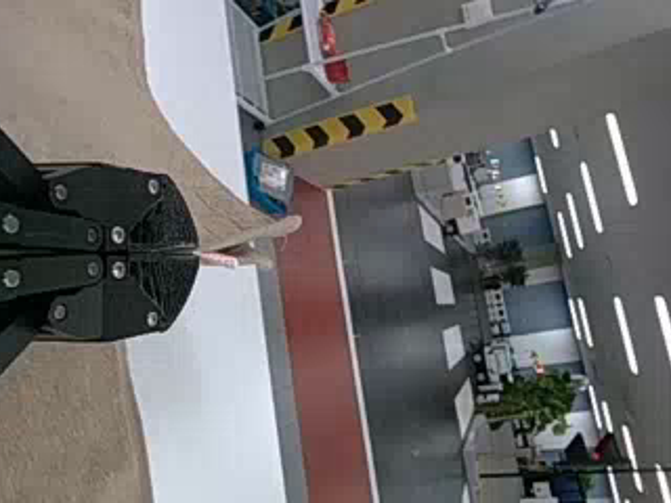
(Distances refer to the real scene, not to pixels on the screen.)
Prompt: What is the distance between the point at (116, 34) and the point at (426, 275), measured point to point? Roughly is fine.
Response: 6.0 metres

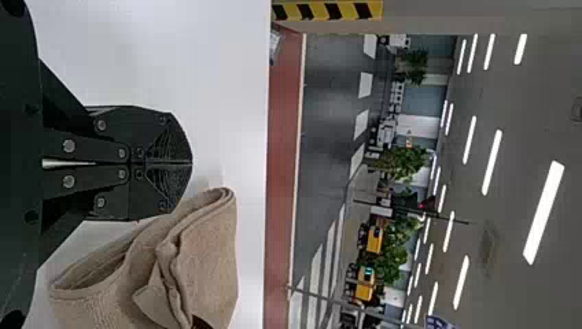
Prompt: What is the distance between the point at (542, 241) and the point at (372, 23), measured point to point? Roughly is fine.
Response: 3.2 metres

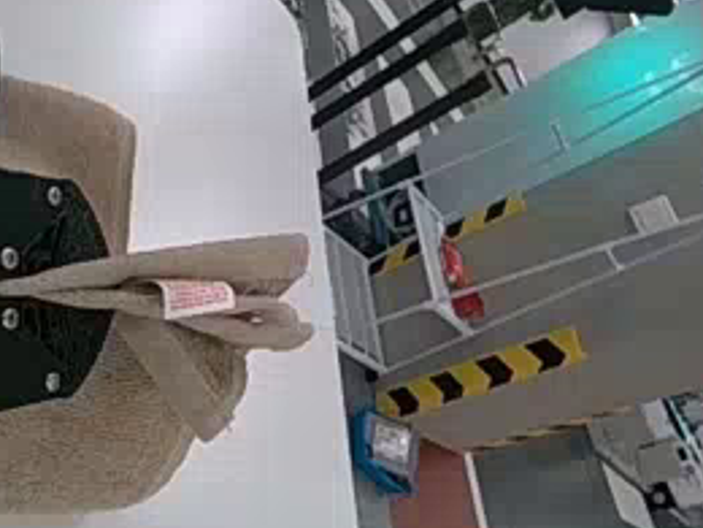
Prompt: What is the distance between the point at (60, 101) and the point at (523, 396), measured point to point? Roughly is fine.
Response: 2.2 metres

